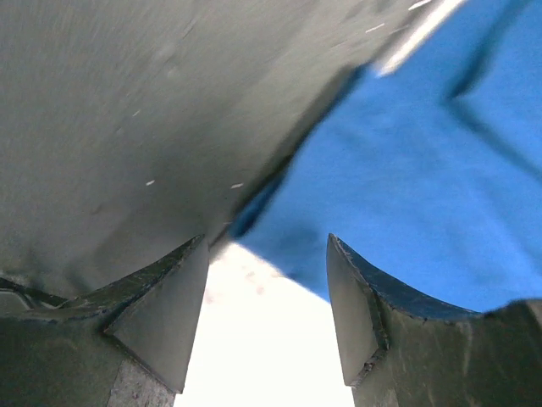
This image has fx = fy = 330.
Query: Who is nearer to the camera, pixel [318, 390] or pixel [255, 147]?
Result: Pixel [255, 147]
Query: Depth reading at pixel [471, 97]?
Result: 148mm
Query: how far away is pixel [496, 158] from the camera in this shot
Result: 167mm
Query: If I'm looking through this camera, how far away is pixel [368, 97]?
Result: 144mm
Query: Depth estimate for pixel [365, 103], please.
Result: 144mm
Query: I'm checking: pixel [493, 31] further than 73mm from the camera? Yes or no?
Result: Yes
